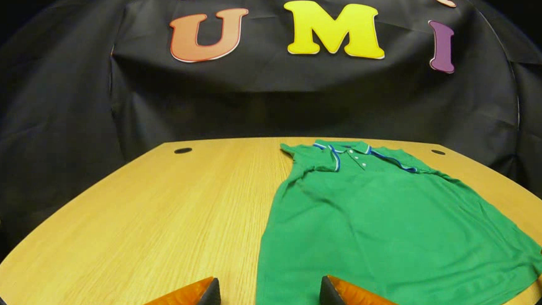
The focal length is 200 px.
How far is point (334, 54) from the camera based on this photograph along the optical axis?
0.592 m

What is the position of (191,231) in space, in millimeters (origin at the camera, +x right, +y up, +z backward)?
(-105, -114, -225)

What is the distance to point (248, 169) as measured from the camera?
1.340 ft

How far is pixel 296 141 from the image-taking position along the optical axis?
594 millimetres

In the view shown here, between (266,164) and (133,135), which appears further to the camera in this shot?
(133,135)

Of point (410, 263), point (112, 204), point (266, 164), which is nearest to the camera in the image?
point (410, 263)

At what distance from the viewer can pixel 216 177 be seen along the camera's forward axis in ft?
1.243

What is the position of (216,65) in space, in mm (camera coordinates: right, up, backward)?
(-183, 355, -626)

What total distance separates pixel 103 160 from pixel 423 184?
1.023m

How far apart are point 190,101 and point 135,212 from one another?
542 millimetres

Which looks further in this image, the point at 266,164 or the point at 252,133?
the point at 252,133

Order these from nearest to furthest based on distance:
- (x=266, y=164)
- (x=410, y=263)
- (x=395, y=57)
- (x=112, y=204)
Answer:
(x=410, y=263) < (x=112, y=204) < (x=266, y=164) < (x=395, y=57)

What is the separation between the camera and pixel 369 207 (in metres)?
0.253

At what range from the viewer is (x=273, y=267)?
0.545 feet

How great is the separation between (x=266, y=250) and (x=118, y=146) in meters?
0.832

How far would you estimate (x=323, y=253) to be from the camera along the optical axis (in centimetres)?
18.0

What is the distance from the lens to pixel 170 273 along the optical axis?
0.489 feet

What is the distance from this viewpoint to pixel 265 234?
0.216 meters

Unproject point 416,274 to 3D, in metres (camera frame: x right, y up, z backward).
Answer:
(0.153, -0.131, -0.125)

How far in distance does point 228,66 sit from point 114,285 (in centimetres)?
71.5

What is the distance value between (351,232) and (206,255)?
0.175 m

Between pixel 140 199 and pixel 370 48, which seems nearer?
pixel 140 199

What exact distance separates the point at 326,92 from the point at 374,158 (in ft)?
1.065
